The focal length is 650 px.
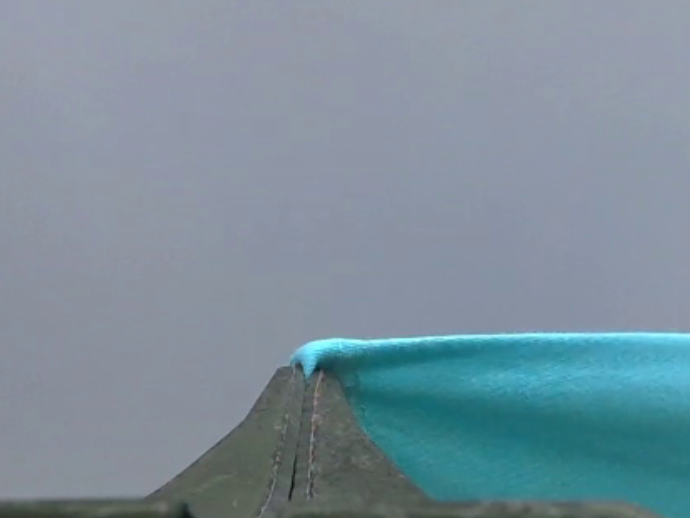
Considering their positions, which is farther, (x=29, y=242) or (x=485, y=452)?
(x=29, y=242)

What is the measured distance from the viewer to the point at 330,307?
55.4 centimetres

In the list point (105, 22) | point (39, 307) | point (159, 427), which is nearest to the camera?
point (105, 22)

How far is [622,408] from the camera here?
0.625ft

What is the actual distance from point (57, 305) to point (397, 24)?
1.191ft

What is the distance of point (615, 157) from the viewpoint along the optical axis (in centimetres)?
53.4

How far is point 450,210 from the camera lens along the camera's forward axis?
53.5 centimetres

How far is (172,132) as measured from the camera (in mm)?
520

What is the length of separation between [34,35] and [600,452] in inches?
19.37

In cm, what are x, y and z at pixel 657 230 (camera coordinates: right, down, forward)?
(25.7, -2.3, 54.1)

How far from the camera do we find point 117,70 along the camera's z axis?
20.04 inches

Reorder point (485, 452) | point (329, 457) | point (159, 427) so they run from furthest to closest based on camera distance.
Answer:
1. point (159, 427)
2. point (485, 452)
3. point (329, 457)

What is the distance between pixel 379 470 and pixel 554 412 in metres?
0.119

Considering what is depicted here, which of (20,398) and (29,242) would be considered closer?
(29,242)

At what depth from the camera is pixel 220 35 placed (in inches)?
20.08

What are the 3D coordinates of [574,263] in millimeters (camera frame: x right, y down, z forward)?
(189, 5, 541)

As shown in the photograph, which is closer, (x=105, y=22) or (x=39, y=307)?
(x=105, y=22)

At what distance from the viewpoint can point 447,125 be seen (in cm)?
52.6

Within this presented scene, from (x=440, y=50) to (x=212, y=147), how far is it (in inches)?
7.61

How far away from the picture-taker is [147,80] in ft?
1.679

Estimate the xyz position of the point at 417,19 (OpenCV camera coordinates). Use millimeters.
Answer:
(55, -183, 515)

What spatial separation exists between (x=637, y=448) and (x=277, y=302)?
38.7 centimetres

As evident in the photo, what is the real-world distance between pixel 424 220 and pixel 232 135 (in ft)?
0.549
